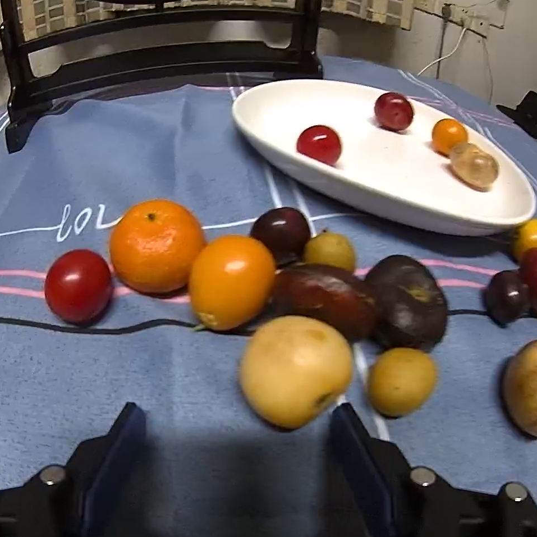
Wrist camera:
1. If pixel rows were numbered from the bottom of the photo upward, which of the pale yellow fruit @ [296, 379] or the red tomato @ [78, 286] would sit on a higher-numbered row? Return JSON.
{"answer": "the red tomato"}
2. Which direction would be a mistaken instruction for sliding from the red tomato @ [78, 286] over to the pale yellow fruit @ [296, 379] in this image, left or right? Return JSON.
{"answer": "left"}
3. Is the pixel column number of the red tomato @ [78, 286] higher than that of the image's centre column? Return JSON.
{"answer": "no"}
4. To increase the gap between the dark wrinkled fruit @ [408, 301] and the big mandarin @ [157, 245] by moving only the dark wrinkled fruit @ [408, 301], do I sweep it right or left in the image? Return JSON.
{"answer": "right"}
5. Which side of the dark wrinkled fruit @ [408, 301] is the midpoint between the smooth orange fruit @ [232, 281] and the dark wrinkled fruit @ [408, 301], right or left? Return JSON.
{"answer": "left"}
